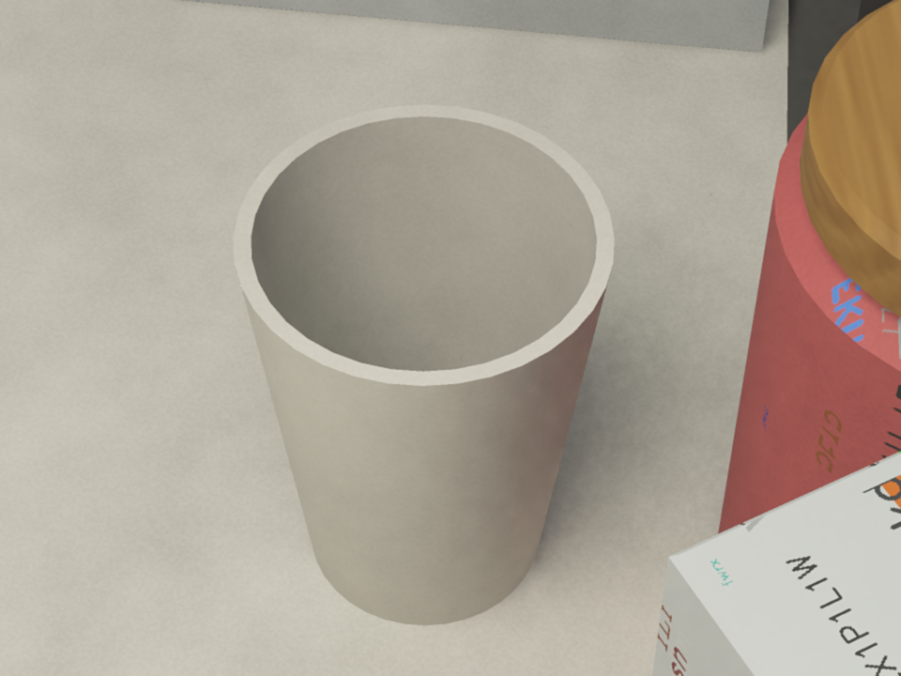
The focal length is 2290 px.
1. How far apart are point (354, 241) and the cup at (424, 291) in real space, point to point, in millimeters?
21 millimeters
2. What is the depth value of the cup at (424, 291), in millimeters?
442 millimeters
3. what is distance of point (812, 494) to the camera
I need it in millimeters.
285 millimeters
4. Quick one: depth of point (563, 405), in millimeters?
402 millimeters
5. Next: point (312, 555) or point (289, 359), which is closer to the camera?
Point (289, 359)
6. Does point (763, 525) appear deeper in the image than point (354, 241)? Yes or no?
No
